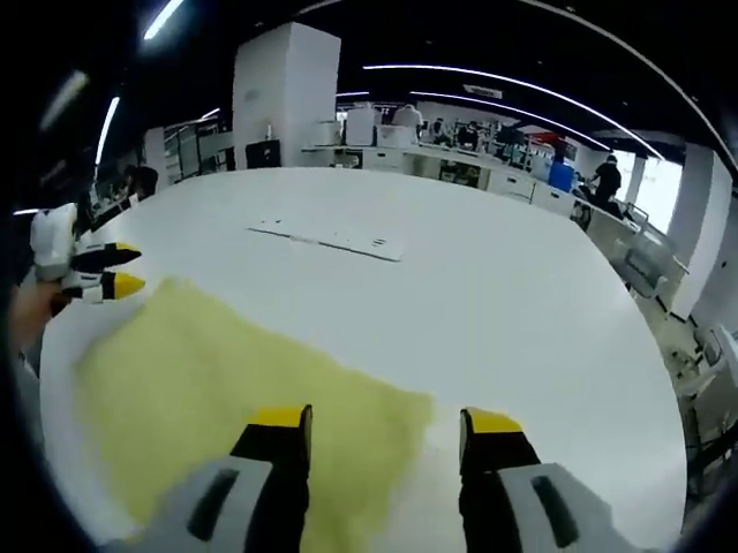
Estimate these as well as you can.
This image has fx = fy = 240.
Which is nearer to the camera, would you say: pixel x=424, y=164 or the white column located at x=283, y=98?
The white column located at x=283, y=98.
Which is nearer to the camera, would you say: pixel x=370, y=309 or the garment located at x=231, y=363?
The garment located at x=231, y=363.
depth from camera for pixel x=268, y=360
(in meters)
Around 0.175 meters.
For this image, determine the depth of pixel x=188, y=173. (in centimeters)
Around 399.1 centimeters.
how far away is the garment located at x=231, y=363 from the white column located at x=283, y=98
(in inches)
Around 112.6 inches.
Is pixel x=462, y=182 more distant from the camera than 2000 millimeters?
Yes.
